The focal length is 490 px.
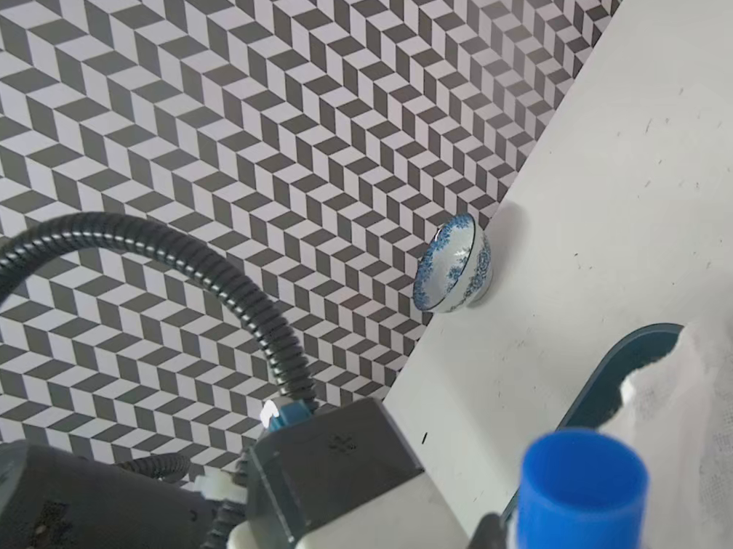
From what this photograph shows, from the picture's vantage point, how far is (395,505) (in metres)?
0.111

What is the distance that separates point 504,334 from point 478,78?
316mm

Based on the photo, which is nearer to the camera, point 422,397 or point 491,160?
point 422,397

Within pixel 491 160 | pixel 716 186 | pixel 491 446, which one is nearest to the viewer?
pixel 716 186

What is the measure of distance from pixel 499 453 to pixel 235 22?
475mm

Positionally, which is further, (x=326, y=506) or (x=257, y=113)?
(x=257, y=113)

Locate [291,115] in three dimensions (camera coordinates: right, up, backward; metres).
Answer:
(-0.075, 0.165, -0.591)

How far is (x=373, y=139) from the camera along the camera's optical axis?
24.06 inches

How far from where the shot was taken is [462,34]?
0.584 m

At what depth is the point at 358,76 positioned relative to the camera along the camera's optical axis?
58.5cm

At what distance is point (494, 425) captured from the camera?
435 mm

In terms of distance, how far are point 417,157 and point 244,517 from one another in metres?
0.528

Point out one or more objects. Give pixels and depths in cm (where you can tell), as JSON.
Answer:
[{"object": "blue cap", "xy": [583, 507], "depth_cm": 5.5}, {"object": "bowl", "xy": [456, 271]}, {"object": "cloth", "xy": [714, 430]}]

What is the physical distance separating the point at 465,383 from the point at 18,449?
0.379m

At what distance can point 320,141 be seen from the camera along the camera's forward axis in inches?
23.79

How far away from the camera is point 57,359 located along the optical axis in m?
0.638

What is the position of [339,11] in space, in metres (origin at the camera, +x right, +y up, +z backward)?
(-0.024, 0.269, -0.561)

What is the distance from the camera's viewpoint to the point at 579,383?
14.31 inches
